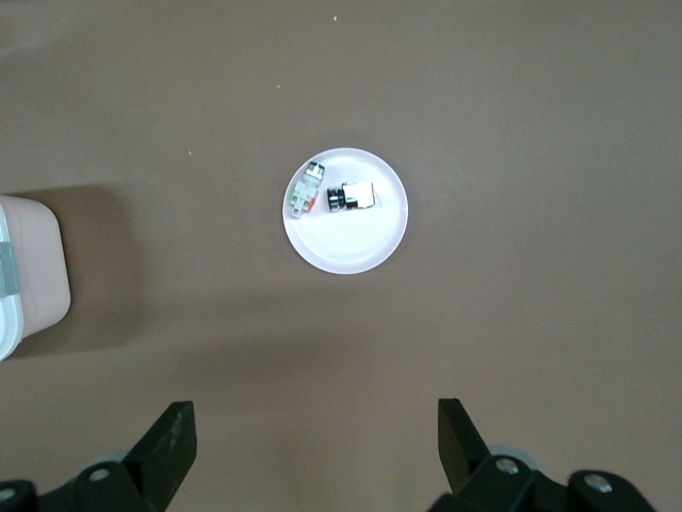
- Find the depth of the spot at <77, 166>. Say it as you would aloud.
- Sixty-three centimetres
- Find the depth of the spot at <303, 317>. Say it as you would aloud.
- Sixty-four centimetres
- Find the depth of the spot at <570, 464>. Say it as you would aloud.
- Sixty-four centimetres
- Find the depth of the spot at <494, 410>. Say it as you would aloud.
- Sixty-four centimetres
